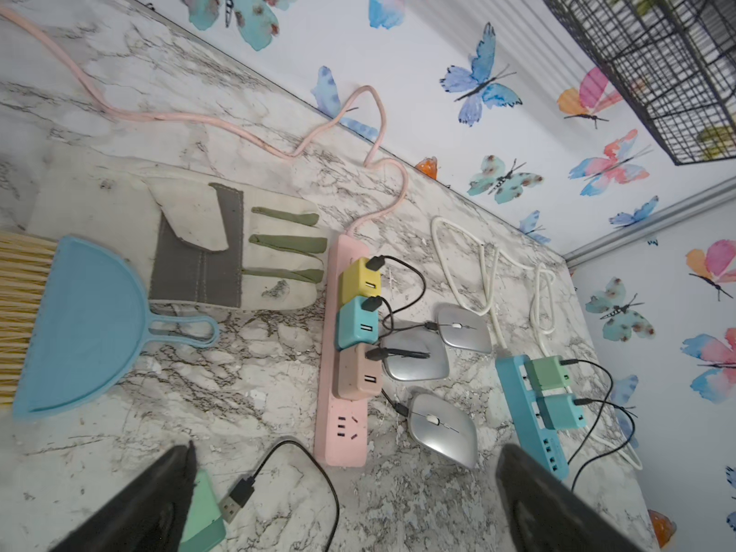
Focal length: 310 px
The sideways direction that takes the gripper toward the teal charger seen at (358,315) is right.
Sliding the pink power strip over to the teal charger seen at (358,315) would move it in the image in this vertical direction: up.
Toward the pink power strip seen at (340,430), the yellow charger seen at (358,280) needs a camera-frame move of 1.8cm to the left, 12.7cm down and 1.9cm back.
